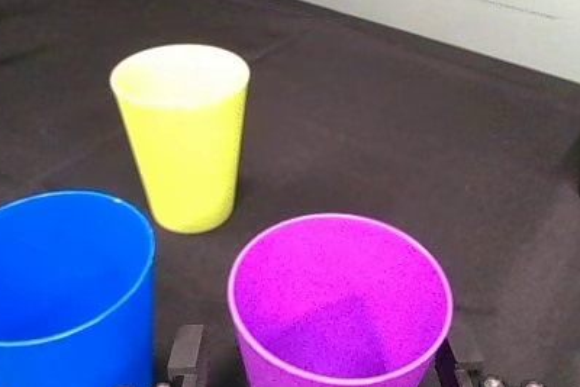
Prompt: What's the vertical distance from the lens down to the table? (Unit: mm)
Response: 207

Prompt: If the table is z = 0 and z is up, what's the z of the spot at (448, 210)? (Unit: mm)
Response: 0

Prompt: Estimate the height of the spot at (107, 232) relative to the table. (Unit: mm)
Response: 67

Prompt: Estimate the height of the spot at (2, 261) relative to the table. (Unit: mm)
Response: 65

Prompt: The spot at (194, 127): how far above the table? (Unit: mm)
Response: 70

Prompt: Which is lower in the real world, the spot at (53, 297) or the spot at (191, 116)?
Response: spot at (53, 297)

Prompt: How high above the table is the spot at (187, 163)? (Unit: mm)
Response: 49

